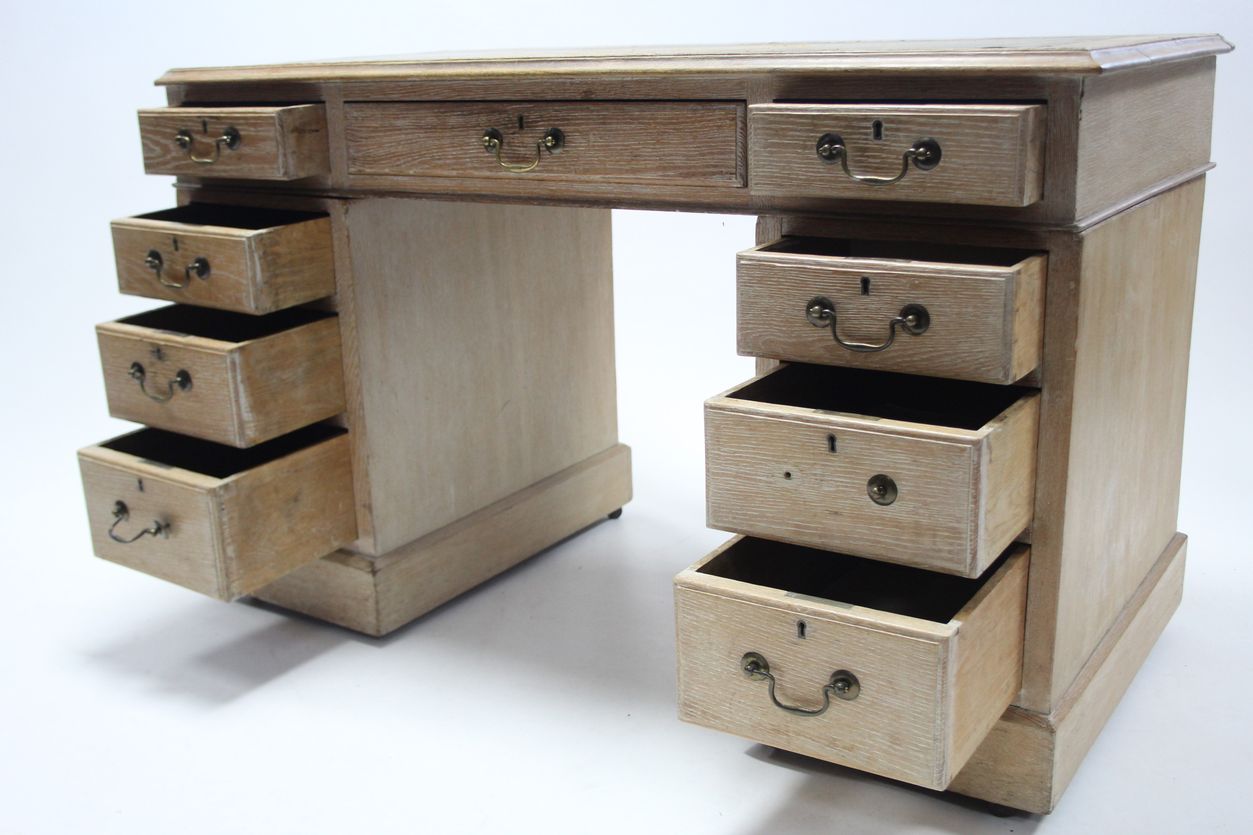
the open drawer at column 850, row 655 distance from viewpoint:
1.67 metres
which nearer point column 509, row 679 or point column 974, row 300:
Point column 974, row 300
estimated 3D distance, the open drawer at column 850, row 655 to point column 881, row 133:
0.48 metres
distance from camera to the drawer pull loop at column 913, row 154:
1.68 metres
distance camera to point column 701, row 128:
1.84 metres
